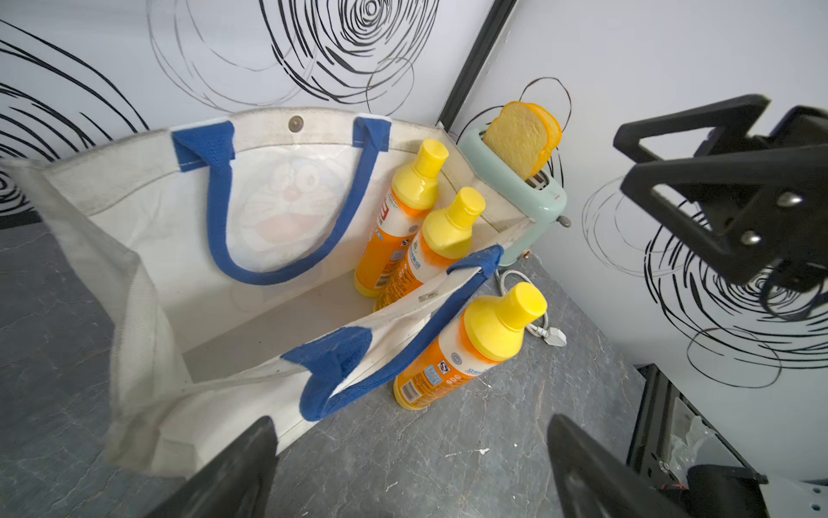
The correct sideways move for the gripper to avoid the bag at [222, 301] is to the right.
Relative to the orange bottle at [441, 245], the gripper is on the left.
In image coordinates, the gripper lies on the following side of the yellow squat bottle at [481, 339]: left.
